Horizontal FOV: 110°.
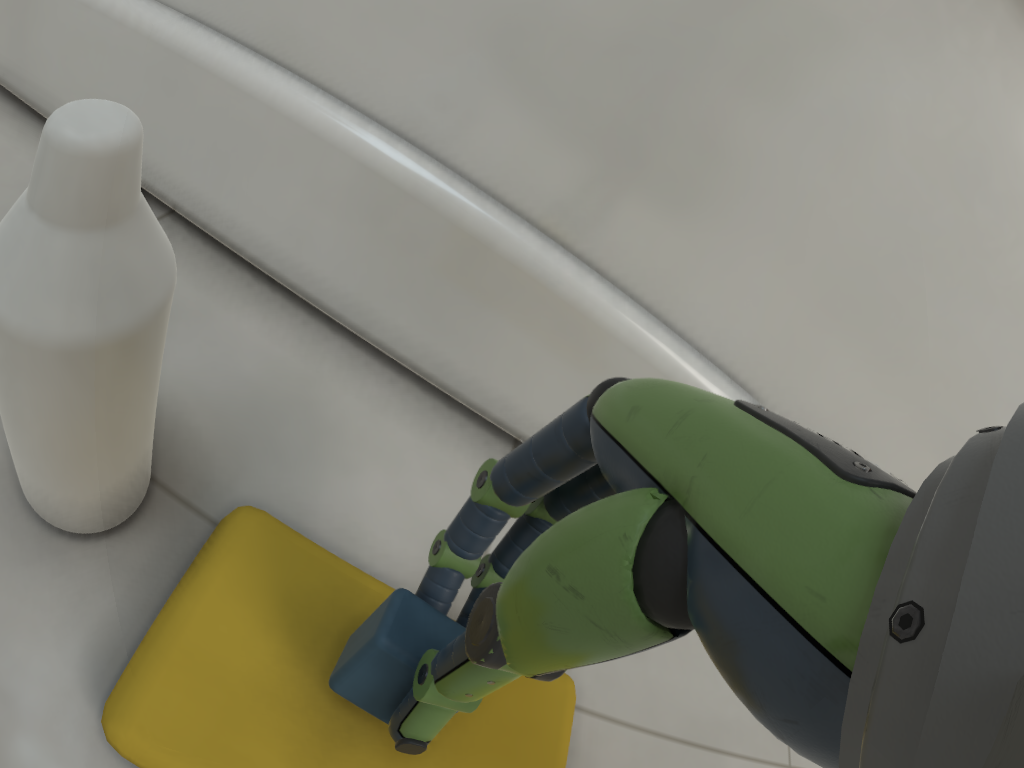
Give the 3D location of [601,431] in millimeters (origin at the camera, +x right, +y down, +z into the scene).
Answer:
(19, 10, 112)

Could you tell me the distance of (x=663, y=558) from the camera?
7.5cm

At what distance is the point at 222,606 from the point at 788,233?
34.6cm

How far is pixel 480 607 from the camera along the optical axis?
4.73 inches

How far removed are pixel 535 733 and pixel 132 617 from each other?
18.9 centimetres

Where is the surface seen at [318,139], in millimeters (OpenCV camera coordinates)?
(-115, -145, 279)

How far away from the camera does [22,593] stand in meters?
0.144

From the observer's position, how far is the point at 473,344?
0.343 m

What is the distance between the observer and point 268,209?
311mm

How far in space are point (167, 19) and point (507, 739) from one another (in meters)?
0.468

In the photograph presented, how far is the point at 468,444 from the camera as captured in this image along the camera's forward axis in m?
0.367

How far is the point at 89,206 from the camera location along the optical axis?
9.9 centimetres

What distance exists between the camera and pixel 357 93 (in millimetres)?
278

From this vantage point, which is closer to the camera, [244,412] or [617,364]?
[244,412]

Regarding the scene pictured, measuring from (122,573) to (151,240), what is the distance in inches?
6.02

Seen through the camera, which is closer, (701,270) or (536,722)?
(536,722)

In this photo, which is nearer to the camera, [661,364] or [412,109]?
[412,109]

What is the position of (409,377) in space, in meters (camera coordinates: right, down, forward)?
(-0.073, -0.005, 0.376)

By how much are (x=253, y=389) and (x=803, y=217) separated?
1.121ft

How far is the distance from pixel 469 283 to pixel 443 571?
19.1 cm

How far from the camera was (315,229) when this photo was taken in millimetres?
314
